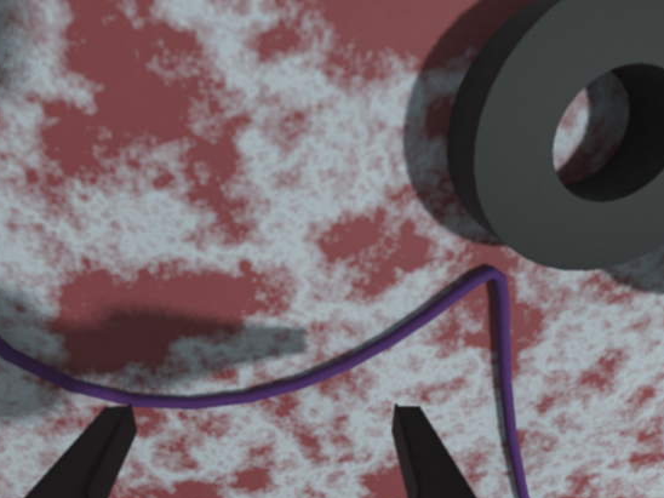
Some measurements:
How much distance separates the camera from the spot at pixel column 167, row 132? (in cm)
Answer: Roughly 12cm from the viewpoint.
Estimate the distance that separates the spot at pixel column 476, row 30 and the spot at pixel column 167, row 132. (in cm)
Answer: 8cm
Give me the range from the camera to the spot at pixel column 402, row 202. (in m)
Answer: It's roughly 0.13m from the lens.
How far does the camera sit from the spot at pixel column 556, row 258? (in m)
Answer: The camera is 0.12m from the spot at pixel column 556, row 258.
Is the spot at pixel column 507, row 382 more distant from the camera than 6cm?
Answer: Yes
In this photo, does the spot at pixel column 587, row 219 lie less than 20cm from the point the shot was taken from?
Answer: Yes
